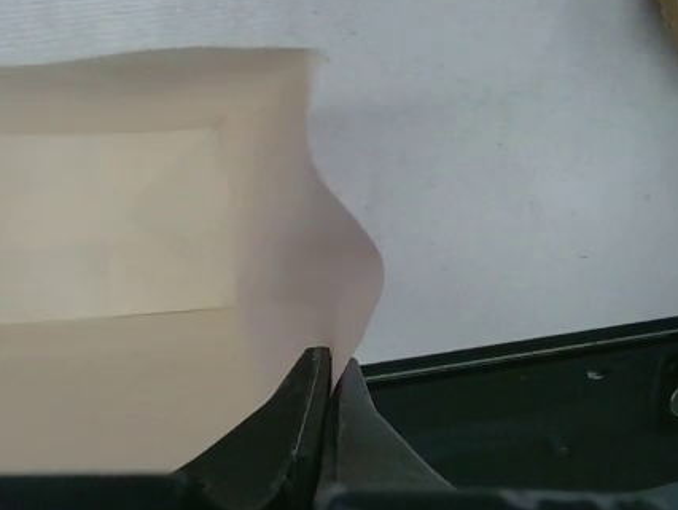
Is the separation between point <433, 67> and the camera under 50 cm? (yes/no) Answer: Yes.
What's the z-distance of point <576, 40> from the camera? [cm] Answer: 37.9 cm.
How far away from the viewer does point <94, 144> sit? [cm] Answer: 34.4 cm.
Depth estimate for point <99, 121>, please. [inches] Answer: 13.4 in.
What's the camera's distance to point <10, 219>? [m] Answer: 0.344 m.
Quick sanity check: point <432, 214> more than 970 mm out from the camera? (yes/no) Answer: No.
